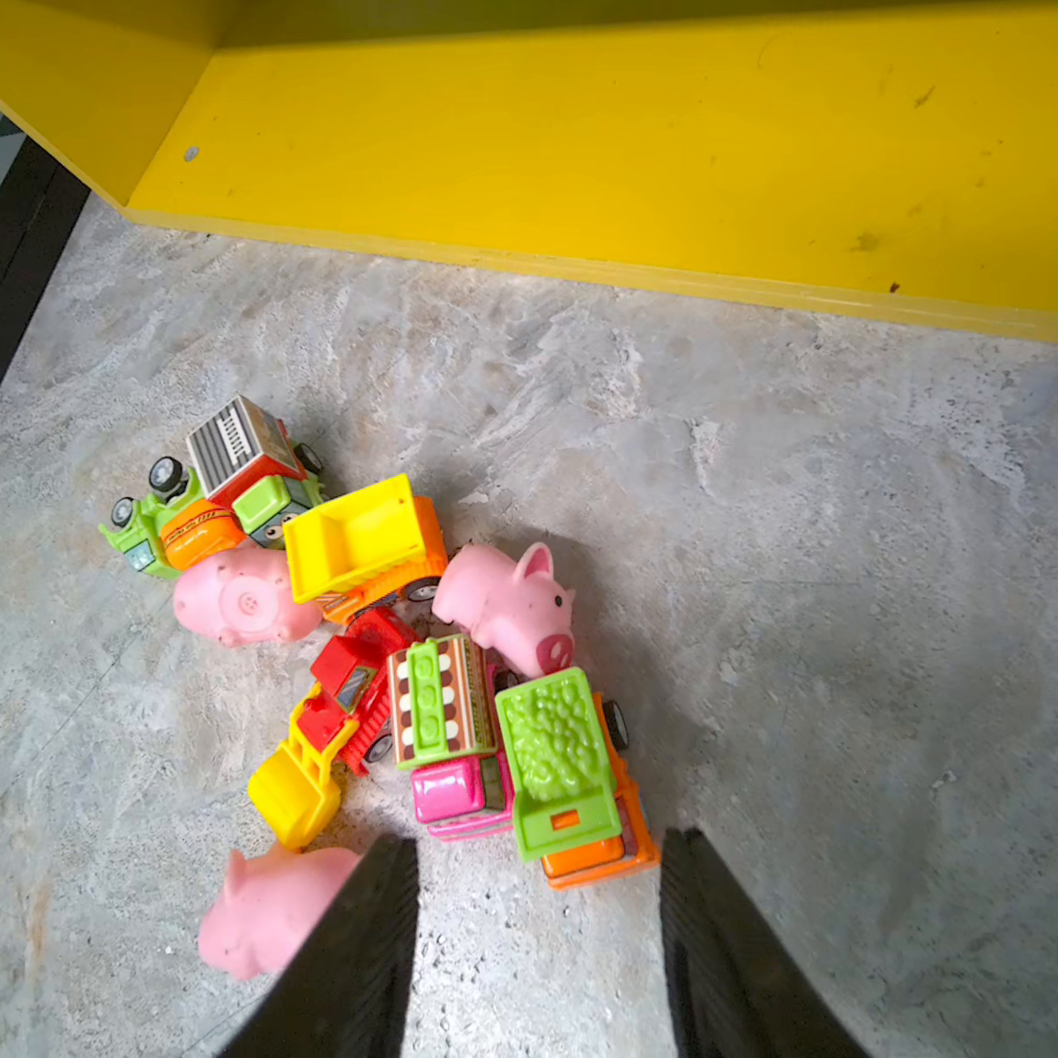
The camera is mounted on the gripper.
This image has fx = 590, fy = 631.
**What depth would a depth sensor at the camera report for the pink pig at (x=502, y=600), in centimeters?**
15.9 cm

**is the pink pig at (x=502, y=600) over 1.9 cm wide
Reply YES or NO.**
YES

